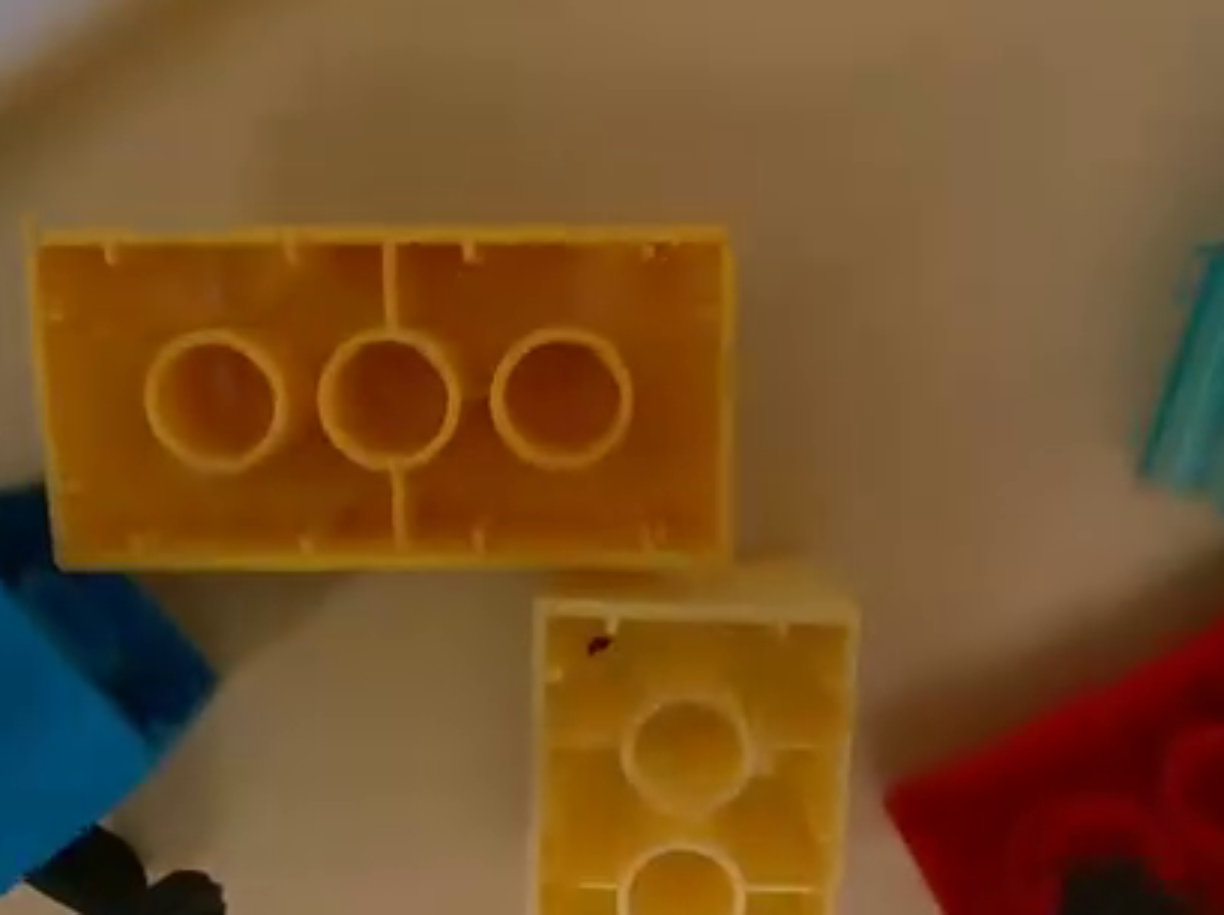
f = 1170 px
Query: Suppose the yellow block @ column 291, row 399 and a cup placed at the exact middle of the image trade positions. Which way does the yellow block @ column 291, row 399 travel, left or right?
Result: right
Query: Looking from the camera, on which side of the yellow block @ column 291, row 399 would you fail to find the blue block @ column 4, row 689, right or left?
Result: right
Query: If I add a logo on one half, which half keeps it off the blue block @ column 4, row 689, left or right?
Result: right
